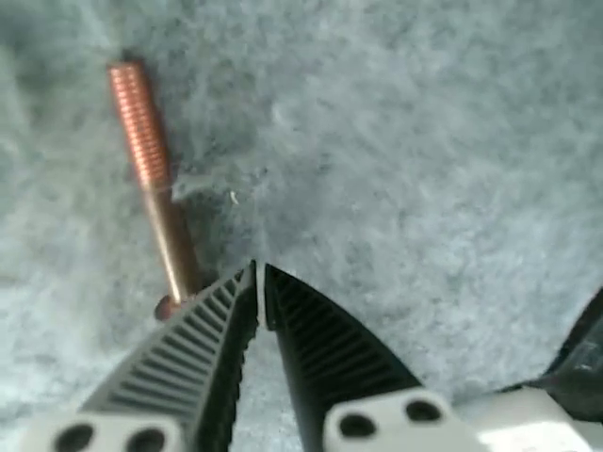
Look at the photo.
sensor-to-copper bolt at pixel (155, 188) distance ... 12.2 cm.
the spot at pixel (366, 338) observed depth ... 9.5 cm.
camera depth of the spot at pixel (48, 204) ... 12.4 cm.
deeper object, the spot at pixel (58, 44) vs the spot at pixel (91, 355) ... The spot at pixel (91, 355).
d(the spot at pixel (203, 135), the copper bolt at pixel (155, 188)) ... 2.1 cm.
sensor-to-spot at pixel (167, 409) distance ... 7.9 cm.
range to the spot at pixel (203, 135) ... 11.8 cm.
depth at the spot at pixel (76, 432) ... 7.0 cm.
